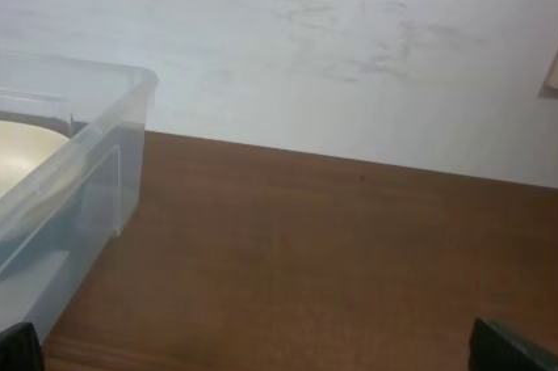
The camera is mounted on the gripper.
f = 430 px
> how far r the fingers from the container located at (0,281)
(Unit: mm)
Roughly 168 millimetres
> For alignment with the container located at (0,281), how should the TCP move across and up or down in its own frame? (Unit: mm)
122 millimetres left, 58 millimetres down
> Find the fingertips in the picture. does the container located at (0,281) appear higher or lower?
Higher
